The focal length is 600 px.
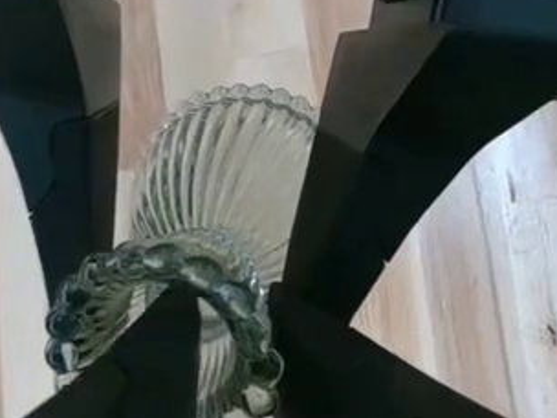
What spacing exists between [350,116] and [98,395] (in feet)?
0.21

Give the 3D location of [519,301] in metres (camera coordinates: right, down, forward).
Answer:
(0.123, 0.048, 0.336)

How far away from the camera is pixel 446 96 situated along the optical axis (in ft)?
0.30

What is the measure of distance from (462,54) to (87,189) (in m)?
0.06

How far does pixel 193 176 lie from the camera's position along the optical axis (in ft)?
0.43

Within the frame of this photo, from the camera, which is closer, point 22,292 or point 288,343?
point 288,343

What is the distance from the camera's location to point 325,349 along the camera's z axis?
79 mm

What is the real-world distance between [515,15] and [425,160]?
0.02 m

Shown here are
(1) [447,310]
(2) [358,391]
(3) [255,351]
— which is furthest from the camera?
(1) [447,310]

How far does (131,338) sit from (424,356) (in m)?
0.28

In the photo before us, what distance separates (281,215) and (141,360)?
6.6cm

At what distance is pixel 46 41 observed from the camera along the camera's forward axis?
3.14 inches

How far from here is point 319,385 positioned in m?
0.08

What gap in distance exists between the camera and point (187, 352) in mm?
76

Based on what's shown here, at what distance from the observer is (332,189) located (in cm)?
10.4

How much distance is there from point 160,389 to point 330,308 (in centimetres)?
4.8

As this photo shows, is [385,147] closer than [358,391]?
No

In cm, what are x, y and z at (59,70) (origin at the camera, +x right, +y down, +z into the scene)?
(-3.3, -2.1, 8.4)

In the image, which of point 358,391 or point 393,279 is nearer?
point 358,391

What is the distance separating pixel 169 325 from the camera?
83 mm

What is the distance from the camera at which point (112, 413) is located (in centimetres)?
5.9

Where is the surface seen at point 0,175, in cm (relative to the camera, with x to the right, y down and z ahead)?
(-17.6, -2.2, 35.3)

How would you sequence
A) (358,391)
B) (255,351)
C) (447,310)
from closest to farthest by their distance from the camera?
(358,391) → (255,351) → (447,310)
